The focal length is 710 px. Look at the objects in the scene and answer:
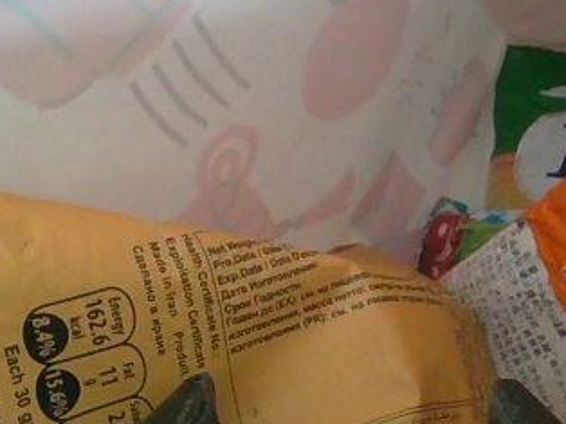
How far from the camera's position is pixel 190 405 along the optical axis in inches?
3.48

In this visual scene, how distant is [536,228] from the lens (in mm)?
128

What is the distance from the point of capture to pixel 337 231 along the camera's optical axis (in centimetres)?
17.5

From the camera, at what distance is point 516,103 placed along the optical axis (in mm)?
235

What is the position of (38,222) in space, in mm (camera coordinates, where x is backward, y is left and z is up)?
(-93, 31, -1)

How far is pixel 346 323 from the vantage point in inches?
4.13

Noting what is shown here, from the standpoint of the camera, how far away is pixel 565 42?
0.735 ft

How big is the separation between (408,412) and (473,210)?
0.139 meters

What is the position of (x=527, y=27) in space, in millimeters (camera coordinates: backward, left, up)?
(-220, -79, 59)

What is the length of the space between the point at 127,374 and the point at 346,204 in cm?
9.1

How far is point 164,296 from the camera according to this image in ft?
0.318

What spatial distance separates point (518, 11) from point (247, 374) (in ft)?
0.510

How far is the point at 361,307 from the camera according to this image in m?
0.106

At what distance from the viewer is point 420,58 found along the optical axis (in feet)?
0.609

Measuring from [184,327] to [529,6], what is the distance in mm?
154

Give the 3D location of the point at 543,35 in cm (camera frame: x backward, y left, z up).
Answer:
(-22.2, -8.5, 5.8)
